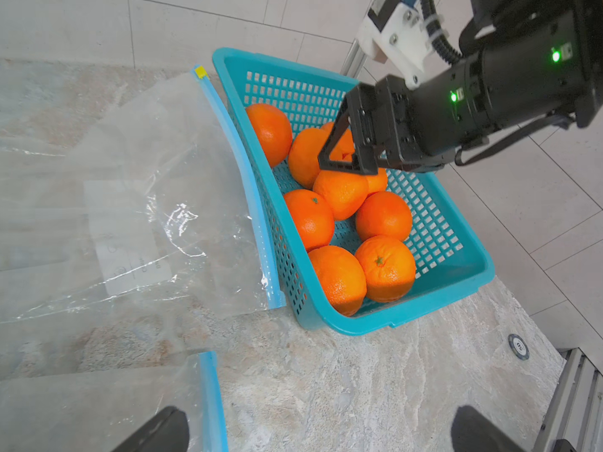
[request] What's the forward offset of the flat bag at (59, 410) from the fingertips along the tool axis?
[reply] Around 6.8 cm
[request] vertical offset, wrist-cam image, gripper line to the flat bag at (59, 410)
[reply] 9.7 cm down
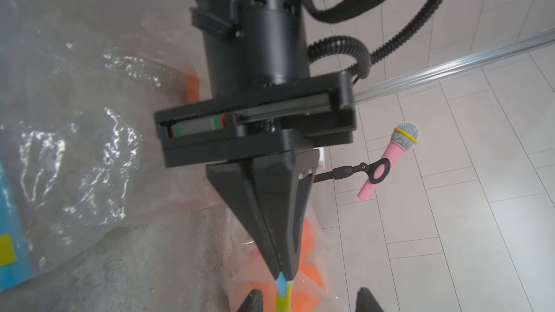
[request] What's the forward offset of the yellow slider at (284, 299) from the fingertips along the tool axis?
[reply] Around 2.8 cm
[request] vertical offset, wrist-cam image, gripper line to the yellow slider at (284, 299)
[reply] 4.5 cm down
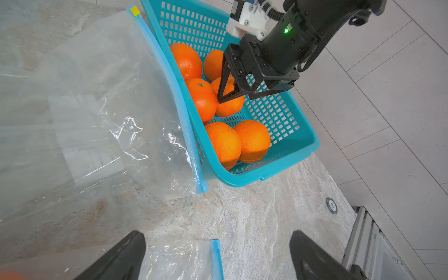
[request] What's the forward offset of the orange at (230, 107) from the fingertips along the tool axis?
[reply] Around 23.2 cm
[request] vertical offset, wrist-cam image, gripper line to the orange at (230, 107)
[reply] 1.2 cm up
